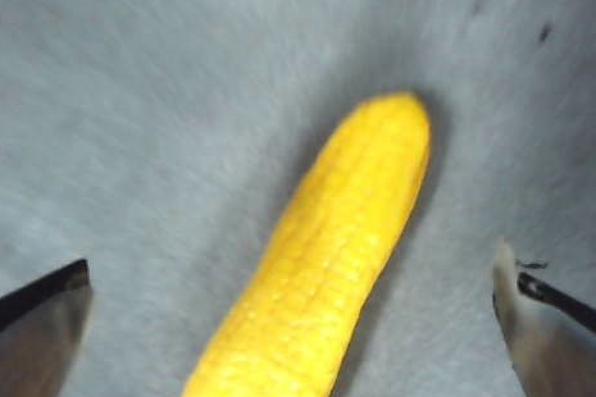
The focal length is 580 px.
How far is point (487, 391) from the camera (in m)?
0.189
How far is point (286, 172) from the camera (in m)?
0.203
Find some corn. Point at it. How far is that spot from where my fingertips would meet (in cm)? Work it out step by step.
Where the fingertips would meet: at (298, 276), depth: about 13.4 cm
Corn: at (264, 377), depth: about 16.2 cm
Forward = object depth - fingertip depth = 16.2 - 13.4 = 2.8 cm
Right of the fingertips: about -0.9 cm
Down from the fingertips: about 3.4 cm
Total distance = sqrt(forward^2 + right^2 + down^2) = sqrt(2.8^2 + (-0.9)^2 + 3.4^2) = 4.5 cm
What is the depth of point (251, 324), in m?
0.169
